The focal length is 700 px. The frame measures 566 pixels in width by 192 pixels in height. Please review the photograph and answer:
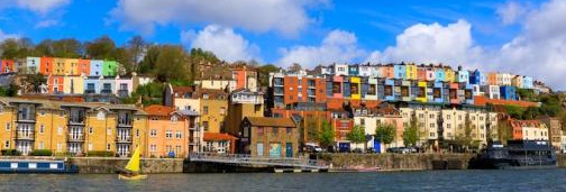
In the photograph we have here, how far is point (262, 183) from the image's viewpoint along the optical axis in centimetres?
6381

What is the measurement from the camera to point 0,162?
73.4 meters

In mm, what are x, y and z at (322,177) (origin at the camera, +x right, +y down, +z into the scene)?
(4400, 9071, 77465)

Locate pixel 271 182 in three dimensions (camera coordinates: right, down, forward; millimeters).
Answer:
(-1119, 8136, 65770)

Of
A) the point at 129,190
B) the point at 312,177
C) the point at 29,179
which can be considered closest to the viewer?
the point at 129,190

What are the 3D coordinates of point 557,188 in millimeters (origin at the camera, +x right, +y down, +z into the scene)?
(24272, 8140, 62345)

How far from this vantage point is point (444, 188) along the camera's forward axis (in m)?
60.9

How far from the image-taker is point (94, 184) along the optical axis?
192ft

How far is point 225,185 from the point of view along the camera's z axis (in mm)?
59338

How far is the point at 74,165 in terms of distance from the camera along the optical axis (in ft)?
253

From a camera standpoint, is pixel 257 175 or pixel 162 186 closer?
pixel 162 186

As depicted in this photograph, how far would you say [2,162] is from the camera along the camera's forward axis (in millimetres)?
73549

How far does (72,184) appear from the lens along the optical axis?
57.4 meters

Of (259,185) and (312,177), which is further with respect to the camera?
(312,177)

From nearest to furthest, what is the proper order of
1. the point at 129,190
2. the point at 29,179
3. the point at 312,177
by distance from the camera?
the point at 129,190 < the point at 29,179 < the point at 312,177

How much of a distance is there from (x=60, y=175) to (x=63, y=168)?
3.64 m

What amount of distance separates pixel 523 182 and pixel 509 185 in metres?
7.19

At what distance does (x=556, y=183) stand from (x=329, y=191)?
27.3m

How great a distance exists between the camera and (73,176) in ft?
232

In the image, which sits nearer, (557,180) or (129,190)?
(129,190)

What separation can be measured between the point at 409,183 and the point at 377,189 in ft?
32.5

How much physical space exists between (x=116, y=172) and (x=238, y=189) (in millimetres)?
28170

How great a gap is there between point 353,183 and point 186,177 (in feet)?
56.8
